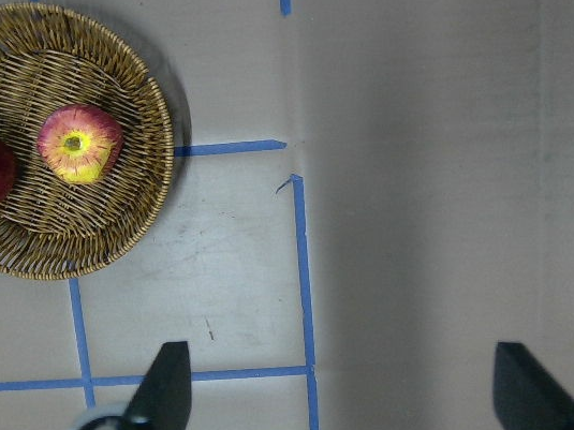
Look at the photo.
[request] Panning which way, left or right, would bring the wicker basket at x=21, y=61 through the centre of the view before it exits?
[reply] Left
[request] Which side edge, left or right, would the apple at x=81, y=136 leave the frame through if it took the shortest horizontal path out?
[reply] Left
